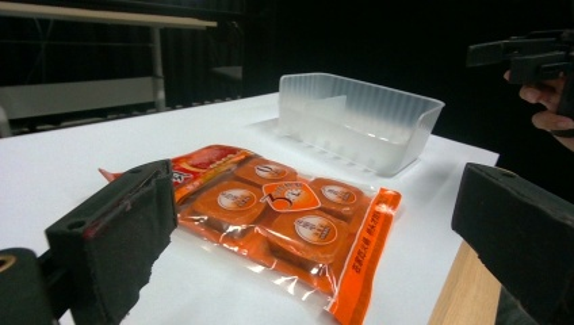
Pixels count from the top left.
Prompt: depth from camera for the point at (377, 29)
Response: About 110.0cm

Prompt: Between the point at (15, 110) and the point at (293, 123), which is further from where the shot was taken?
Response: The point at (15, 110)

Prompt: For the point at (222, 268) and the point at (133, 234), whose distance to the camera is larger?
Response: The point at (222, 268)

Prompt: how far away is the point at (295, 91) from the camera in this shot
Response: About 51.8cm

Prompt: The point at (209, 140) — depth?
Response: About 45.3cm

